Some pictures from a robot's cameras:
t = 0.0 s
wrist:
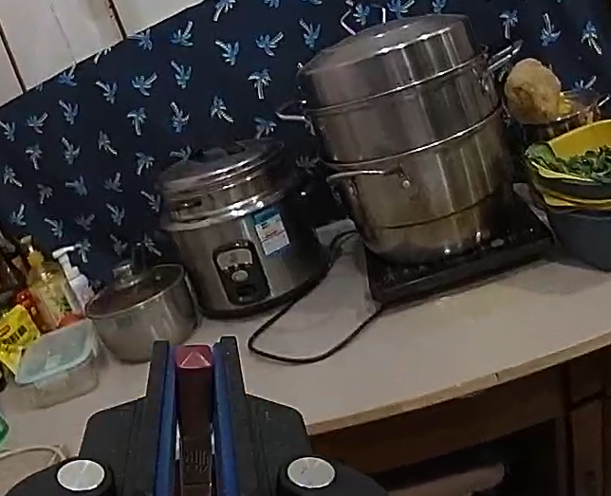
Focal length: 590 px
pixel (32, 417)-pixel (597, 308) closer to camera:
Pixel (597, 308)
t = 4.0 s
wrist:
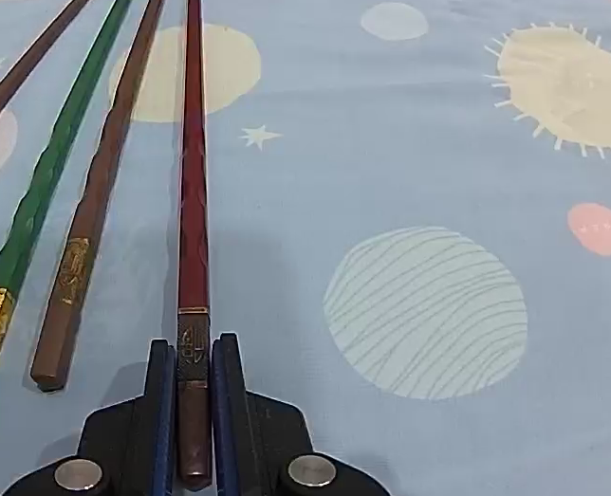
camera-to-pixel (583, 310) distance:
137 millimeters
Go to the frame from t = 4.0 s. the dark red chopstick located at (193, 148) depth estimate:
165 millimeters
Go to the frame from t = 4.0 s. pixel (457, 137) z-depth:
171 millimeters
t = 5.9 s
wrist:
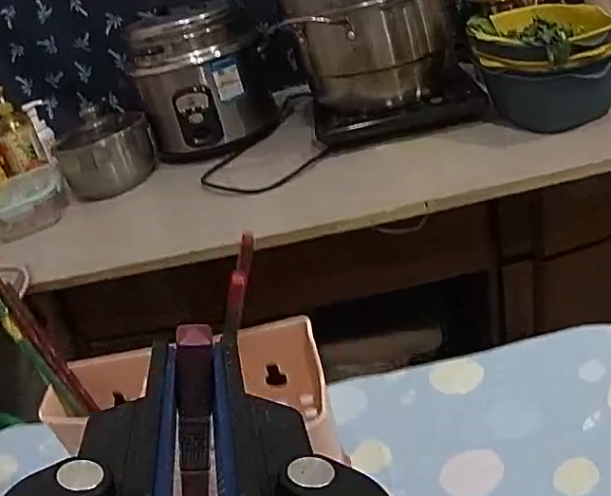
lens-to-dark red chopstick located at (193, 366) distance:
118 millimeters
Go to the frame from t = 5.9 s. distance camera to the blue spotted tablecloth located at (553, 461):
393 millimeters
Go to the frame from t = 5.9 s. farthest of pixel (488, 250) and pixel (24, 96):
Pixel (24, 96)
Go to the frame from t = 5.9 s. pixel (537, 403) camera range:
448 millimeters
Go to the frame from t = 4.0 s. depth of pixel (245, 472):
78 millimeters
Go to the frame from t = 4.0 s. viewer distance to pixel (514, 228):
152 millimeters
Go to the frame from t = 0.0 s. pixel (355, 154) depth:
815 millimeters
